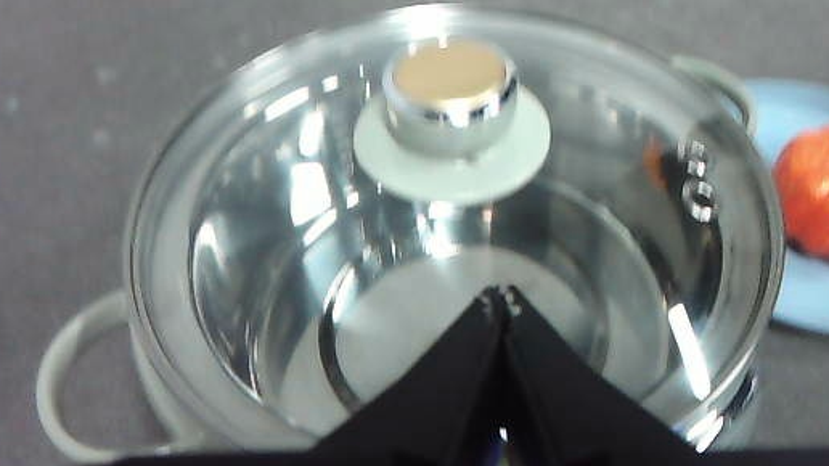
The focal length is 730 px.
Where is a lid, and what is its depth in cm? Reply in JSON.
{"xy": [301, 267], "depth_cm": 34.6}
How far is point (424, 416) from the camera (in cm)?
8.6
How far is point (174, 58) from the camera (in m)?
0.570
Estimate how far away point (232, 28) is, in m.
0.600
